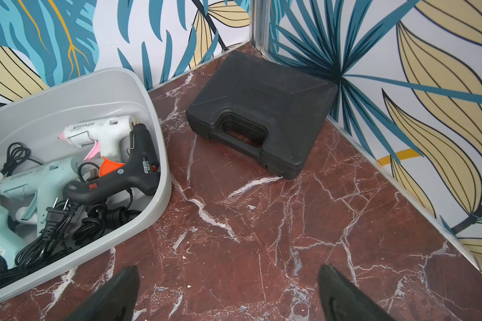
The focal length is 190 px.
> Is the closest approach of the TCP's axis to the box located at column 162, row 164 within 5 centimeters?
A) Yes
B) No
B
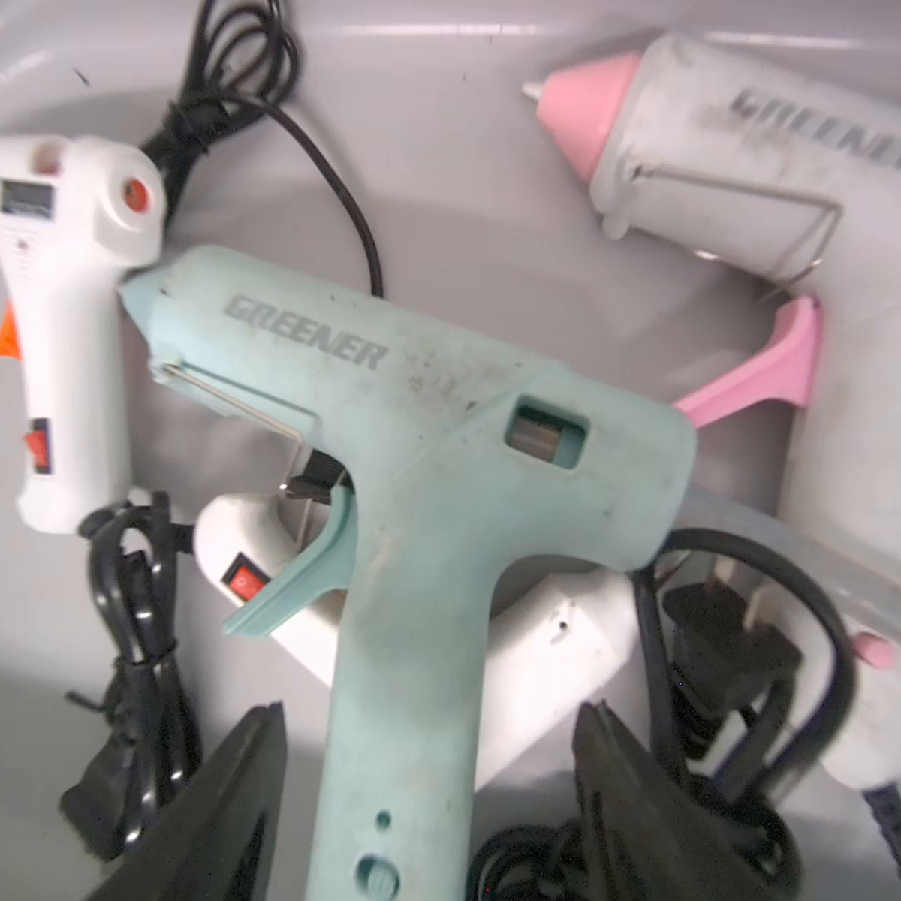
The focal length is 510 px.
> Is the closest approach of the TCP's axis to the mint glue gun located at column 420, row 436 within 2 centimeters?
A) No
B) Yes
A
